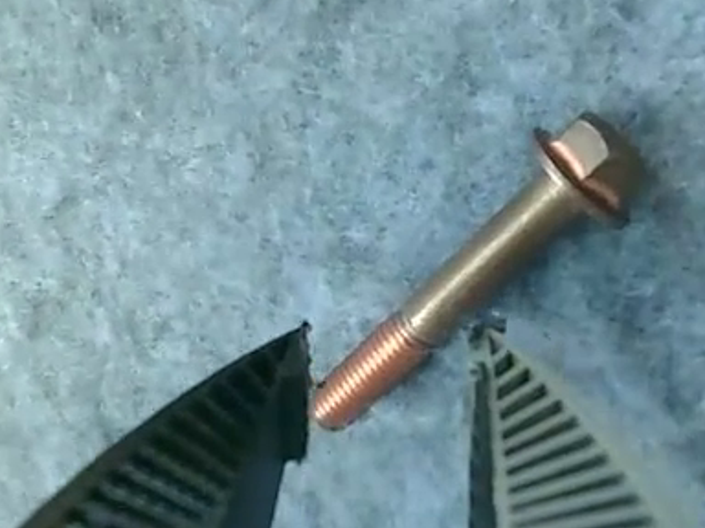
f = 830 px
Q: Checking: how far is the surface at (344,488) from my camera right now? Reply in plain English.
A: Somewhere near 167 mm.
Q: Camera-to-surface at (133,143) range? Reply in plain English.
A: Depth: 163 mm.
Q: Estimate the true distance between the surface at (704,59) and the surface at (133,143). Reply in plain English.
A: About 104 mm, straight-line.
Q: Where along the depth axis is the surface at (155,204), counting from the camera? Reply in plain English.
A: It's 165 mm away.
